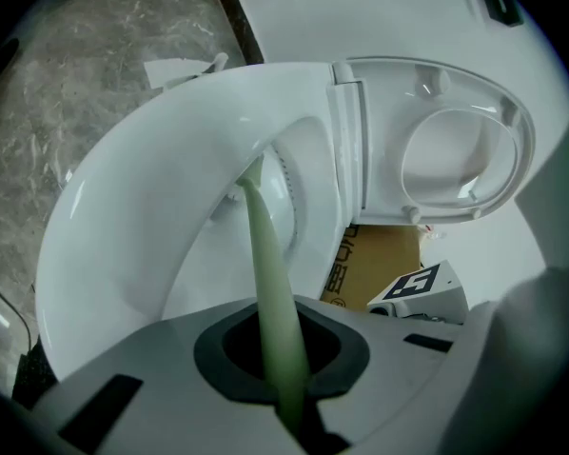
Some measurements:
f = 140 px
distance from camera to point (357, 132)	23.2 cm.
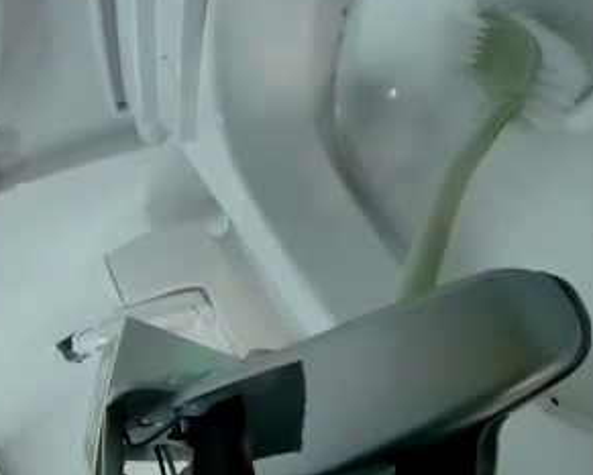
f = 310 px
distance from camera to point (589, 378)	15.9 cm.
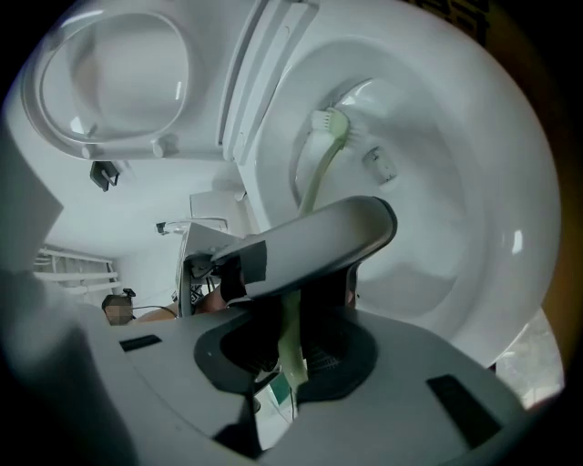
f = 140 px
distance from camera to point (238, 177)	110.3 cm.
